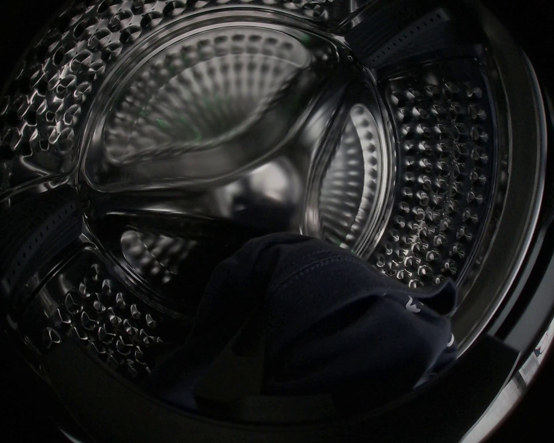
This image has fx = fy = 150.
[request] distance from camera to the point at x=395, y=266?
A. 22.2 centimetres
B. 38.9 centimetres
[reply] A
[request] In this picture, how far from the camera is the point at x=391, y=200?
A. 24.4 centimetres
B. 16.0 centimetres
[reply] A
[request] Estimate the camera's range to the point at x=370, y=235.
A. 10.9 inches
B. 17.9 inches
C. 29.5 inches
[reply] A
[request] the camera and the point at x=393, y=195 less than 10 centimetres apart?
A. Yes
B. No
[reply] B
